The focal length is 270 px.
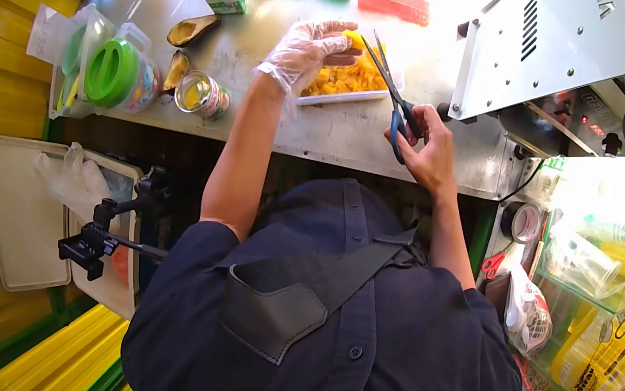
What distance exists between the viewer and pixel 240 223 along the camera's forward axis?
1.319 ft

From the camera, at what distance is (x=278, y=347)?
179 millimetres

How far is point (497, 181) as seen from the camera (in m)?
0.505

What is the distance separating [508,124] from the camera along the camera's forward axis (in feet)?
1.118

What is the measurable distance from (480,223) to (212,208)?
1.980 feet

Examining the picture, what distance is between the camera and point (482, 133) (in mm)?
488

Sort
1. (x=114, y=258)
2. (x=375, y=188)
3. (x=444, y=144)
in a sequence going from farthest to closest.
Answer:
1. (x=375, y=188)
2. (x=114, y=258)
3. (x=444, y=144)

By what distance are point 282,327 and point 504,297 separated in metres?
0.593

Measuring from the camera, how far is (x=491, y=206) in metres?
0.536

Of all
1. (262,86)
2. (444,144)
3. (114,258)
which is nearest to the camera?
(262,86)

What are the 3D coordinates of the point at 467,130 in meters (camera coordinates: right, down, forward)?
(0.322, -0.129, 0.489)

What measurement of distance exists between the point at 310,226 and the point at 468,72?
42.5 cm

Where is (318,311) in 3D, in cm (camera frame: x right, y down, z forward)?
(0.3, 9.6, 21.0)

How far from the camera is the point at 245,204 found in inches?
15.62

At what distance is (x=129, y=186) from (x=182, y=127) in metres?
0.280

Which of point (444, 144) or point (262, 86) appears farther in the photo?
point (444, 144)

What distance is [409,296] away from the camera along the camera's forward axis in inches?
9.14

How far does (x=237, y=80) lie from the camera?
19.95 inches

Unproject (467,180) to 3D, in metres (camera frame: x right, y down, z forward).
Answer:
(0.325, -0.026, 0.506)

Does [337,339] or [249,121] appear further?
[249,121]

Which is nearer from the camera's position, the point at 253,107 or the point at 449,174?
the point at 253,107

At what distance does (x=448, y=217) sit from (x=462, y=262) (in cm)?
8.6

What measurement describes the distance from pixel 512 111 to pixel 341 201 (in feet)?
1.018
